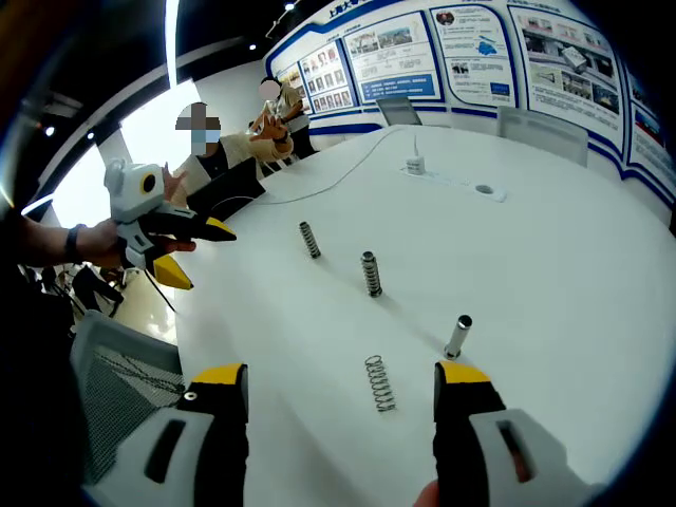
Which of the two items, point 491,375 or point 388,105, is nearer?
point 491,375

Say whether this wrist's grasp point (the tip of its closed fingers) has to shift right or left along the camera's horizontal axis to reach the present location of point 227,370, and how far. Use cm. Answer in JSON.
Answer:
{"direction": "left", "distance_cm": 5.8}

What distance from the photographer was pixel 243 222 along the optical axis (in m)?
0.511

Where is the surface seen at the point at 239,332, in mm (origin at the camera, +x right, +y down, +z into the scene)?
(-134, 91, 257)

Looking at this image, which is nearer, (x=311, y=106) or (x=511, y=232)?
(x=511, y=232)

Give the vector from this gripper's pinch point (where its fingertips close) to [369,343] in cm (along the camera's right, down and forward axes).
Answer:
(2.3, 2.0, 8.4)

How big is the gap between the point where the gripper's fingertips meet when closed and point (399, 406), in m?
0.082

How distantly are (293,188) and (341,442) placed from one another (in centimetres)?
58.2

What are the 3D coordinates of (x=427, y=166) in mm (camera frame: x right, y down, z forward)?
(215, -241, 497)

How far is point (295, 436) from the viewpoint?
151 millimetres

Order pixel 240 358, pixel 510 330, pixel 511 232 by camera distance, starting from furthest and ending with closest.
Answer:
pixel 511 232 → pixel 240 358 → pixel 510 330

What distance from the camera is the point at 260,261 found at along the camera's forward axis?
0.362 metres

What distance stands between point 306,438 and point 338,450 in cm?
3.1

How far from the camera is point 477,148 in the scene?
0.559m

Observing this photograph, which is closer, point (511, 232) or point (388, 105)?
point (511, 232)

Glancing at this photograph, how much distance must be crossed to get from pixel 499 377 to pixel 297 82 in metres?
4.330

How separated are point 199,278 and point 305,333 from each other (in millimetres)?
286

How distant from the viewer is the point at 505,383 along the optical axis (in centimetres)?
13.6

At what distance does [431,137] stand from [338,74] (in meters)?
2.578

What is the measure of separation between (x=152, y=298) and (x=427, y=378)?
2736 mm

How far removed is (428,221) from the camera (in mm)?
332

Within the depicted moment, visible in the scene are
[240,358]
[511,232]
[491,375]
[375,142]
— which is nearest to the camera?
[491,375]

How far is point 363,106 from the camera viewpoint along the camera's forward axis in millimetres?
2362

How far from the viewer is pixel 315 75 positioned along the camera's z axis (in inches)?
98.38

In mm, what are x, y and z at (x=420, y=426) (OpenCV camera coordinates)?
(64, 134, 137)

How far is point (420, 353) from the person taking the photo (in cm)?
18.8

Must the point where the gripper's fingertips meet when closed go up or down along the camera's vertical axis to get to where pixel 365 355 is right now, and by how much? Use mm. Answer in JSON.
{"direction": "down", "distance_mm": 29}
